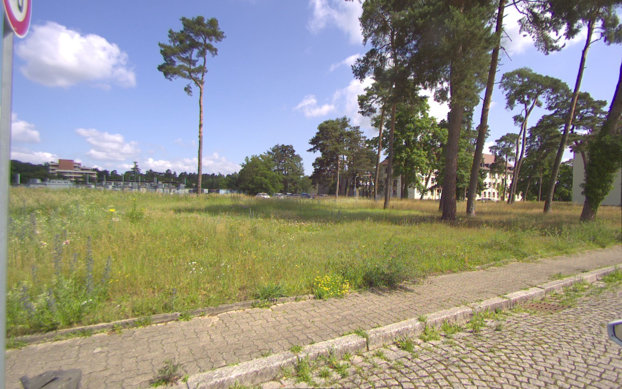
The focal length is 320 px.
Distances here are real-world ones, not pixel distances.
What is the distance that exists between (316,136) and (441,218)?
38.9 meters

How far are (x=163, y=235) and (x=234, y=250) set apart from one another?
8.72ft

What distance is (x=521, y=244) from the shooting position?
8796 millimetres

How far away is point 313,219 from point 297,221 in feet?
5.44

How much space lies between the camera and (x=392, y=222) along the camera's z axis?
13955mm

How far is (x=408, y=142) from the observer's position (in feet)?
169

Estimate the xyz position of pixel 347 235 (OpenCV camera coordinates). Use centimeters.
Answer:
(109, 118, 1015)

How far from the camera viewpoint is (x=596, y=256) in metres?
8.36

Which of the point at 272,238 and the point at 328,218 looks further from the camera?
the point at 328,218

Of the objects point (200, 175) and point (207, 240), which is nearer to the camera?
point (207, 240)

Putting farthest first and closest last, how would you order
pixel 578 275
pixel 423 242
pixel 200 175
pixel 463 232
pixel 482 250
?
pixel 200 175
pixel 463 232
pixel 423 242
pixel 482 250
pixel 578 275

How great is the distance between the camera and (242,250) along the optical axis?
709cm

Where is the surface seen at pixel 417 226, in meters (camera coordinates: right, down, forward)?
(4.15, 1.12, 12.70)

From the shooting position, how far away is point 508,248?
8.25 meters

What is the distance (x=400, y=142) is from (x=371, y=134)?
6.06 m

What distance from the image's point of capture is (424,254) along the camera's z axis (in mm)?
7356

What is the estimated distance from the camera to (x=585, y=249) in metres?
9.34

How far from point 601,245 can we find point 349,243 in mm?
8386

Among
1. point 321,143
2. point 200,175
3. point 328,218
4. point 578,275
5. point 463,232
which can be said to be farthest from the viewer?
point 321,143

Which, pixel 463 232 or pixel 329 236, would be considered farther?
pixel 463 232

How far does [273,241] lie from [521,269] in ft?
20.4

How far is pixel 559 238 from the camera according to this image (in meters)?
9.73

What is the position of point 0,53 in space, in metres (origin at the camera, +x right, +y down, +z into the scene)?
(-1.74, -0.77, 1.77)
